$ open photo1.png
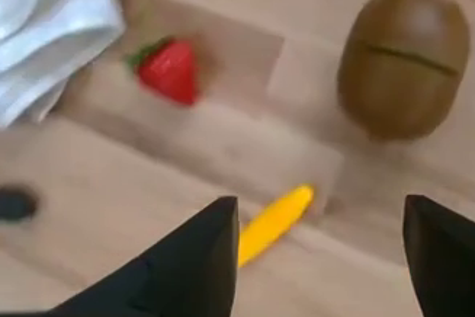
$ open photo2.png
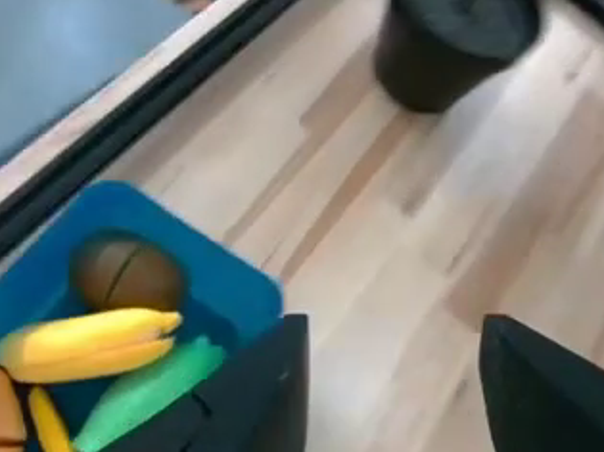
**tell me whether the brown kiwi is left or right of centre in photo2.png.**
left

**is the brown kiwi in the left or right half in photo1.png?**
right

